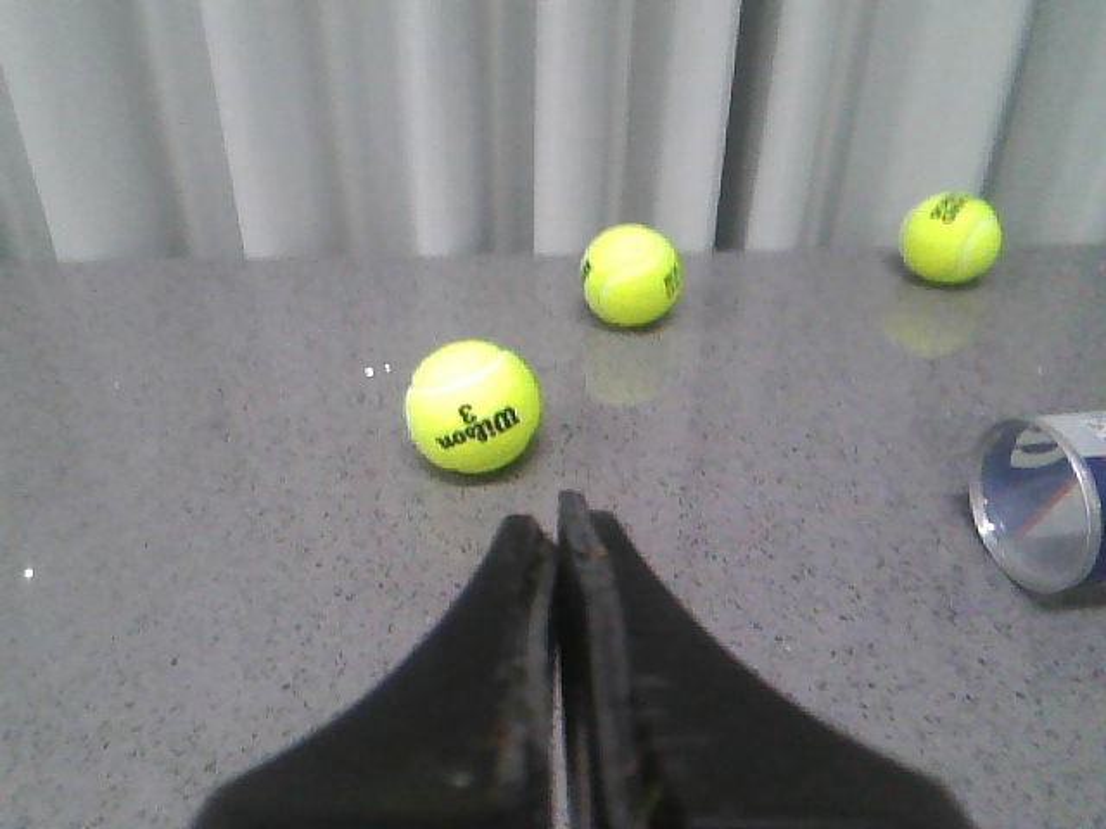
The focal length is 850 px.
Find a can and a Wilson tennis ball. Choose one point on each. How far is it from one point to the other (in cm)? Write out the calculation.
Can: at (1039, 484), depth ≈ 38.6 cm
Wilson tennis ball: at (951, 237), depth ≈ 60.2 cm
Difference across the image ≈ 15.9 cm
Depth difference = 60.2 − 38.6 = 21.6 cm
Total distance = √(difference across the image² + depth difference²) = √(15.9² + 21.6²) = 26.8 cm
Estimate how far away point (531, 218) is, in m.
0.680
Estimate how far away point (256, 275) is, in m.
0.650
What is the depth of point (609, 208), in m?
0.680
